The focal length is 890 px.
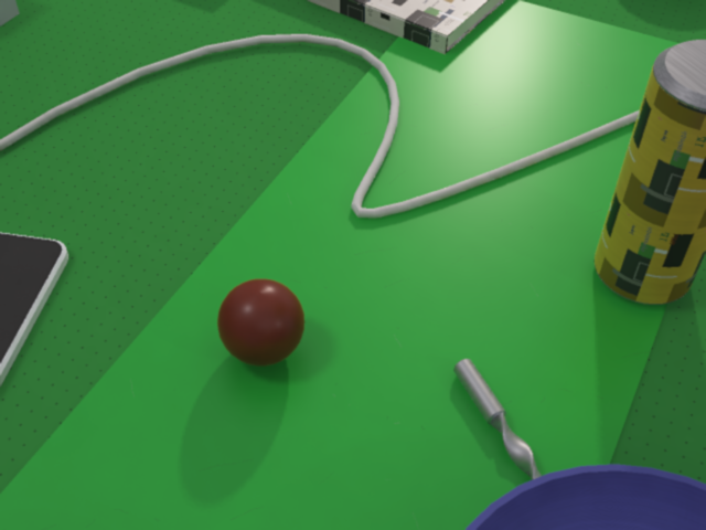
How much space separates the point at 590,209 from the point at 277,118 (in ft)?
0.68

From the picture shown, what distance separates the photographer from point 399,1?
65.0 cm

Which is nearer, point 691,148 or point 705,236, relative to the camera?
point 691,148

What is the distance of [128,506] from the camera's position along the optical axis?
1.282 feet

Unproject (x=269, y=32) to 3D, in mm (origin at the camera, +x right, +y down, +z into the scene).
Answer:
(-61, -170, 650)

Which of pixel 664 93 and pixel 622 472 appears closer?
pixel 622 472

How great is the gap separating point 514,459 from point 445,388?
0.167 ft

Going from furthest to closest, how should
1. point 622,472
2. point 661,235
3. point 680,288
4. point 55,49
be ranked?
point 55,49 → point 680,288 → point 661,235 → point 622,472

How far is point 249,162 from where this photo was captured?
0.55 metres

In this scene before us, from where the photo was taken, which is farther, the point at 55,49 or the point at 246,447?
the point at 55,49

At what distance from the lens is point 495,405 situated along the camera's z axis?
41.7 centimetres

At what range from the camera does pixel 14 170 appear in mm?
543

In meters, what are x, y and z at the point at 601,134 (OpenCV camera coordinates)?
(0.159, -0.084, 0.567)

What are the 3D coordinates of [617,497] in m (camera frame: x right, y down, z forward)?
(0.108, 0.095, 0.364)

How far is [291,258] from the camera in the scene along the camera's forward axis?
494 millimetres

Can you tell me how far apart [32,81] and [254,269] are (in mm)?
240

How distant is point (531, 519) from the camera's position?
0.36m

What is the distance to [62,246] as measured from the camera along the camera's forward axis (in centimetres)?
48.9

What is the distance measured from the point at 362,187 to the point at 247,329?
146 millimetres

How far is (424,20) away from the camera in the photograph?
0.63m

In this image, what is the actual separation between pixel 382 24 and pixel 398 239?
8.49 inches

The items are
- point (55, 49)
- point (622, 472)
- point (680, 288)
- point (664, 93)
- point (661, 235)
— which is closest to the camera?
point (622, 472)

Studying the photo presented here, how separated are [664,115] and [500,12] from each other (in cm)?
30.5
